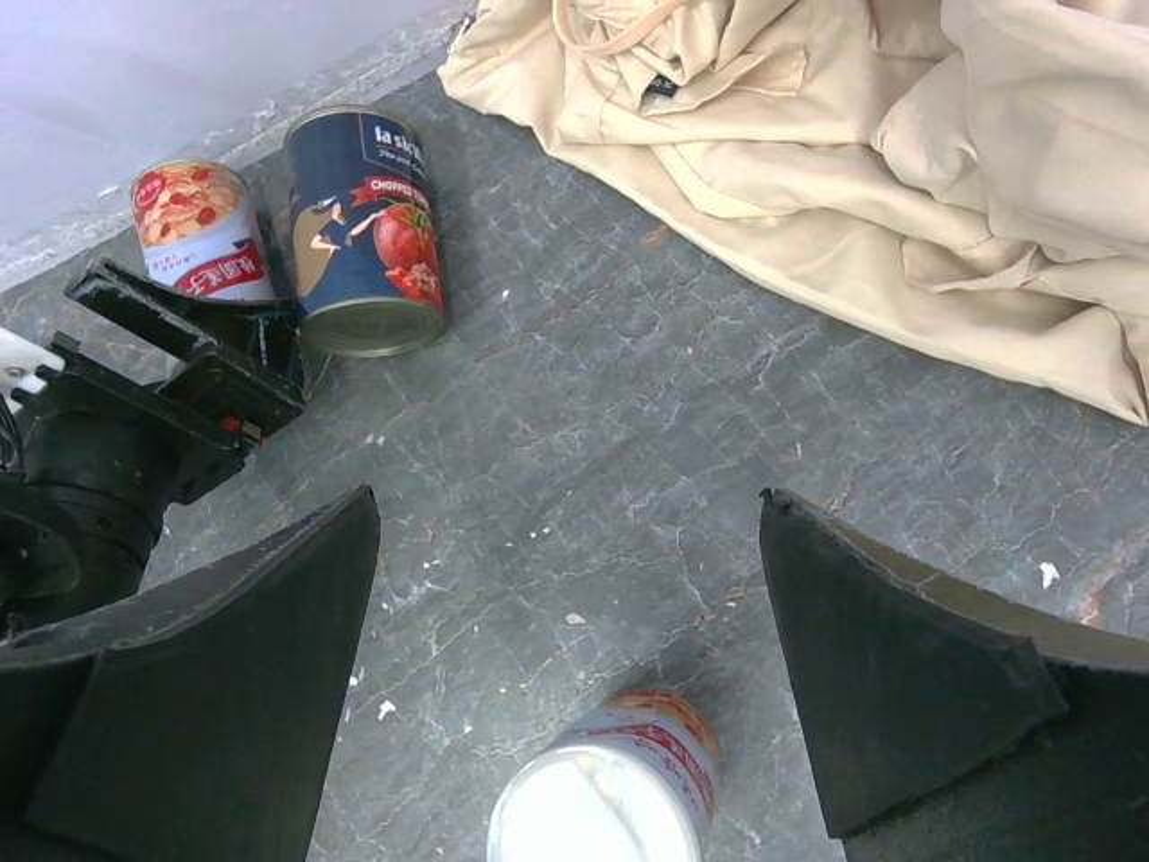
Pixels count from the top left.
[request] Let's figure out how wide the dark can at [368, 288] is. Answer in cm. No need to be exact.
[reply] 7
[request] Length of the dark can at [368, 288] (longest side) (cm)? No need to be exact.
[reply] 13
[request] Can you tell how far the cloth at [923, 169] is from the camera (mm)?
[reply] 285
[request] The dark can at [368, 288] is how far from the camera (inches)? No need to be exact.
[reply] 13
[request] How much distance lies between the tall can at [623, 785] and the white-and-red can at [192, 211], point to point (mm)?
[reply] 360
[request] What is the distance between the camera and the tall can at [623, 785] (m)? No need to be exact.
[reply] 0.21
